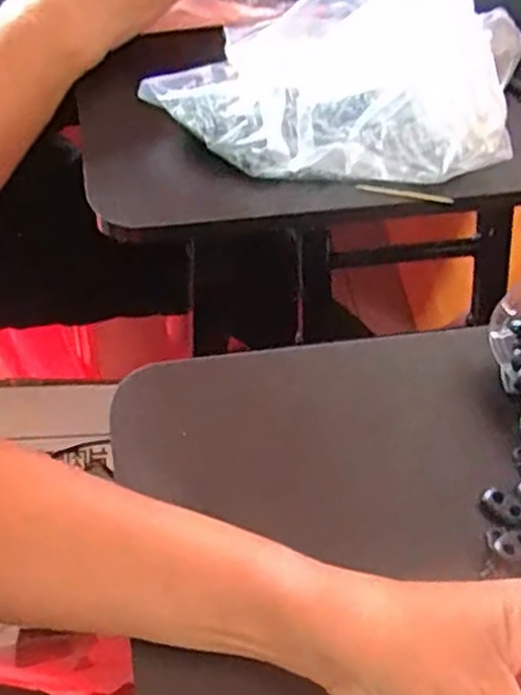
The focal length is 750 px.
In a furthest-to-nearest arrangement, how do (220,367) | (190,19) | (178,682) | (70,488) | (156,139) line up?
(190,19) → (156,139) → (220,367) → (178,682) → (70,488)

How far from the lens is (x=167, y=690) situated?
1.120 ft

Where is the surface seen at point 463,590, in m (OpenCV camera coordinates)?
(0.080, 0.095, 0.291)

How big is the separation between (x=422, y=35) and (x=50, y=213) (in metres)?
0.270

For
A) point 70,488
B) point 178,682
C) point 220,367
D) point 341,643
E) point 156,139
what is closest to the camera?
point 341,643

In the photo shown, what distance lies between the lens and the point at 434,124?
18.98 inches

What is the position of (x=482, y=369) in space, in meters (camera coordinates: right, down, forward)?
(0.123, 0.013, 0.424)

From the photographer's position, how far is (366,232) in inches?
25.10

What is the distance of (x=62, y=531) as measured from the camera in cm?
29.4

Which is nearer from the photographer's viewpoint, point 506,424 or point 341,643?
point 341,643

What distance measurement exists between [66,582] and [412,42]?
14.40 inches

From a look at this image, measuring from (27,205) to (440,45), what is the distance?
0.932 feet

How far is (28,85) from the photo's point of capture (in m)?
0.491

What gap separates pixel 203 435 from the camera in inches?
15.60

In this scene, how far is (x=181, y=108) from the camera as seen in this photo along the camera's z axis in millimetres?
473

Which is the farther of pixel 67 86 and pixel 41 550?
pixel 67 86

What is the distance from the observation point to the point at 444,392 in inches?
16.70

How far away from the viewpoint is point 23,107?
494 millimetres

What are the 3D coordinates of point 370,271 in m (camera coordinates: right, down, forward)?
(0.094, -0.064, 0.664)

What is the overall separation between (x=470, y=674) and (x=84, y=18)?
0.434 metres

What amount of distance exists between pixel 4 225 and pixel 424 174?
0.287m

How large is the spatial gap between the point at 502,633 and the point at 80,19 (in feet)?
1.395

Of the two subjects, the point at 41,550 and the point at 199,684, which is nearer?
the point at 41,550
